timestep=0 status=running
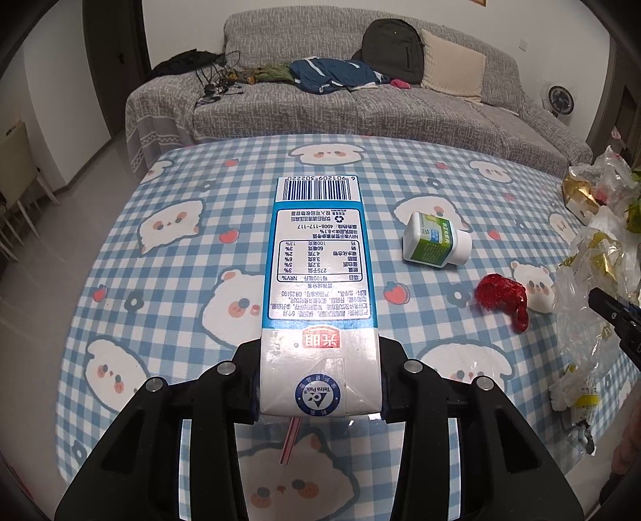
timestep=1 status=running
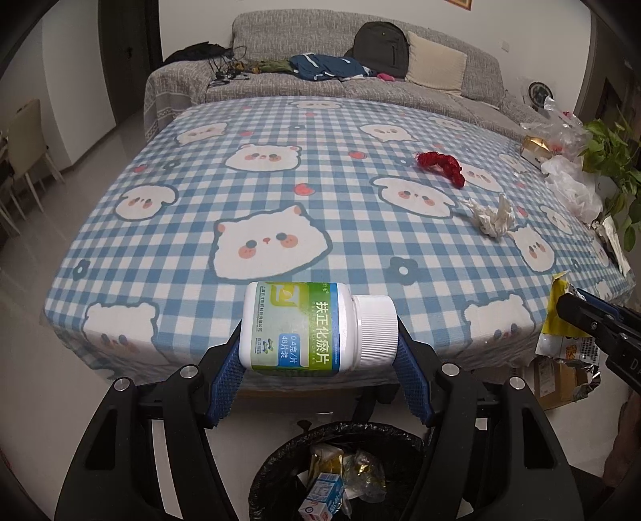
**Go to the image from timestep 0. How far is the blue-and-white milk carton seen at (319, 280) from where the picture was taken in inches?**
Approximately 3.6 inches.

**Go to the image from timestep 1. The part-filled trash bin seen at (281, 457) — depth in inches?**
Approximately 10.2 inches.

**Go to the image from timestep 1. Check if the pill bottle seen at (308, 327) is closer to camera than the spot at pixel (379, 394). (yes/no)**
Yes.

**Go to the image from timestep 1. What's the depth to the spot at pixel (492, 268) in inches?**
Approximately 8.4 inches.

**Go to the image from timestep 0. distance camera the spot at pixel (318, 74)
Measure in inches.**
Approximately 31.7 inches.

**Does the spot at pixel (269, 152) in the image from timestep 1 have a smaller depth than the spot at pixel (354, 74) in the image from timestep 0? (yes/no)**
Yes.

